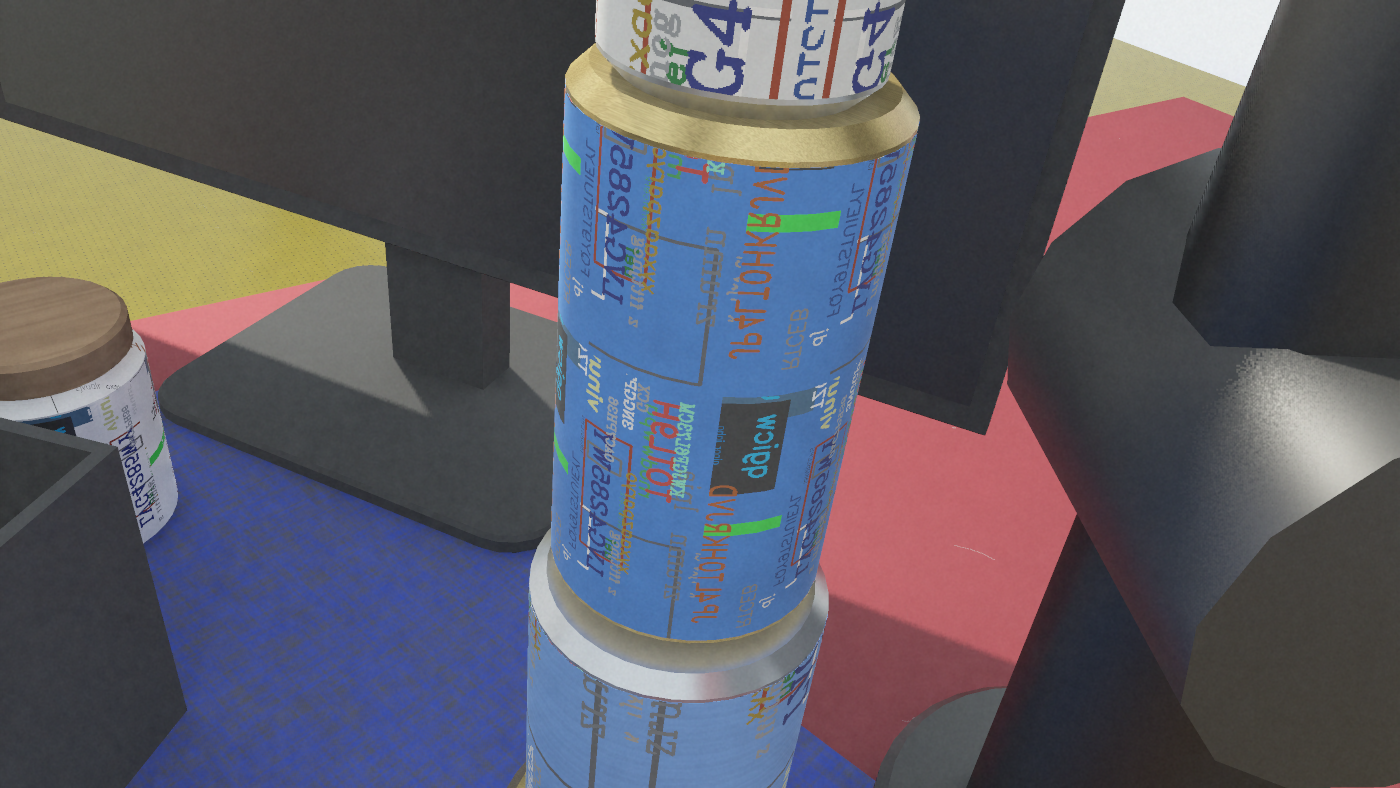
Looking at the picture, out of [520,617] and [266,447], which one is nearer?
[520,617]

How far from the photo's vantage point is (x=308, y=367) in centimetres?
54.4

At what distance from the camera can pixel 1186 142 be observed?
997mm

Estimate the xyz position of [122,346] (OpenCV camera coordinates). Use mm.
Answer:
(-218, -18, 405)

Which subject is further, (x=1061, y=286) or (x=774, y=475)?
(x=1061, y=286)

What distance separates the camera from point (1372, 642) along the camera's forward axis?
0.202 metres

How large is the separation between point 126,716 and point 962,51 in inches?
13.85

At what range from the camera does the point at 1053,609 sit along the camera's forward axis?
11.08 inches

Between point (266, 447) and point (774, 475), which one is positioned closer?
point (774, 475)

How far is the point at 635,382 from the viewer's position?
20.2 centimetres

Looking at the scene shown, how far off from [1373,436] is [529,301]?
0.514m

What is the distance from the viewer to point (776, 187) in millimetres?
175

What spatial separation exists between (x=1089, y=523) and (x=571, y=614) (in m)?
0.121

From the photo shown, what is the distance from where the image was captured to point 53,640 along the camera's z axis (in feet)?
1.005

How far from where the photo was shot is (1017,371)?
0.935ft

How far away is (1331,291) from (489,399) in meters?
0.410

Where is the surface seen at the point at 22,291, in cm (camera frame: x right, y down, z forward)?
(-26.1, -4.0, 41.3)

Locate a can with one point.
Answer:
(711,346)
